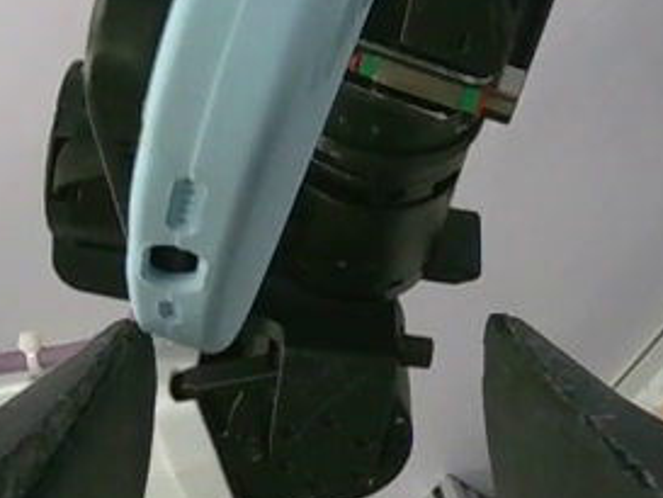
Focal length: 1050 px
**Quick one: depth of the surface at [146, 338]? [cm]**
13.7

**depth of the surface at [375, 217]
[cm]**
29.4

**need distance the surface at [146, 338] to the surface at [613, 421]
[cm]**
6.2

**At what distance from the camera does the surface at [304, 465] appear? [cm]**
33.8

